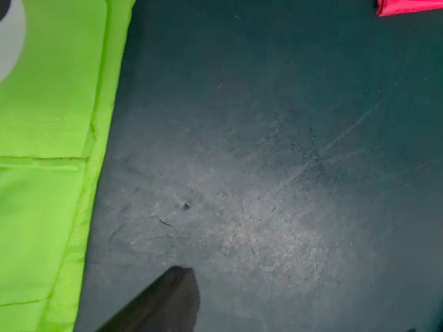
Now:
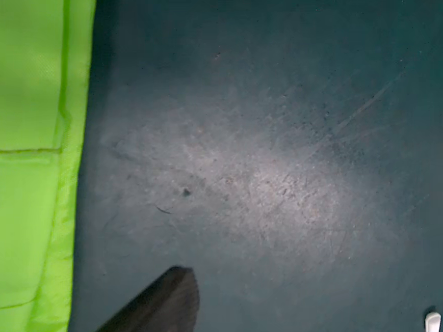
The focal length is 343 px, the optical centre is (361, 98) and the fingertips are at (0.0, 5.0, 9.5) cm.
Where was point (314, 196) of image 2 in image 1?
[301, 214]
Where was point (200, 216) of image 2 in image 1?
[197, 228]
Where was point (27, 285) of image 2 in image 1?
[44, 283]
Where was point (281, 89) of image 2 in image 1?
[274, 114]
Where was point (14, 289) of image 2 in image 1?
[33, 286]
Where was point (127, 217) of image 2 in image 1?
[132, 227]
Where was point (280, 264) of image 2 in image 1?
[268, 279]
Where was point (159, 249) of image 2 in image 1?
[158, 260]
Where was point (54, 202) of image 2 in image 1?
[76, 206]
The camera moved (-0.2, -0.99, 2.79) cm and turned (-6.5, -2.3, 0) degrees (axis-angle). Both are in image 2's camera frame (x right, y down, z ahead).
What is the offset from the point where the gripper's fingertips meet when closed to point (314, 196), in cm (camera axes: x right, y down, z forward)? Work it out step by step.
Match in image 1: (301, 214)
Lens distortion: small, but non-square pixels can throw off triangulation
Estimated depth ≈ 19.8 cm
Right of the camera ≈ -2.7 cm
Down from the camera ≈ 5.3 cm
Offset = (right, down, depth) - fingertips = (-2.7, 5.3, 19.8) - (0.0, 5.0, 9.5) = (-2.7, 0.3, 10.3) cm
Between the fingers? no
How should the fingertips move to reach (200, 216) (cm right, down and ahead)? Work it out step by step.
Match in image 1: (197, 228)
Lens distortion: small
With the camera's turn undone = (197, 228) rotated by (6.5, 2.3, 0) degrees = (219, 183)
Parallax in y = 183 - 216 = -33 px
Pixels from centre = 183 - 98 = 85 px
Depth = (focal length · move down - pixels from centre · move ahead) / parallax = (343 · (-0.99) - 85 · 2.79) / (-33) = (-339.57 - 237.15) / (-33) = -576.72 / (-33) = 17.5 cm
Right of the camera ≈ -8.2 cm
Down from the camera ≈ 5.7 cm
Offset = (right, down, depth) - fingertips = (-8.2, 5.7, 17.5) - (0.0, 5.0, 9.5) = (-8.2, 0.7, 8.0) cm
Between the fingers? no
